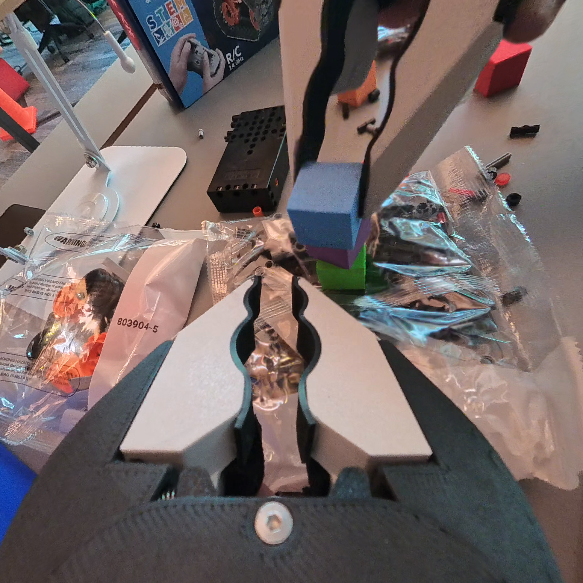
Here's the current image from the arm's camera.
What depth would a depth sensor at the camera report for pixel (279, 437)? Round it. 15 centimeters.
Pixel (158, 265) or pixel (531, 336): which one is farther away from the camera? Pixel (158, 265).
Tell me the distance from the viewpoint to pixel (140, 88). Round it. 46 centimeters.
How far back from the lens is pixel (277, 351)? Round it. 17 centimeters.
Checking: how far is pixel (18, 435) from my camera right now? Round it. 19 centimeters.
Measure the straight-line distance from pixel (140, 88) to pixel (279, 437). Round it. 54 centimeters.
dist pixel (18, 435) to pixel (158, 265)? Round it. 15 centimeters.
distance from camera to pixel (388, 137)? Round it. 11 centimeters.
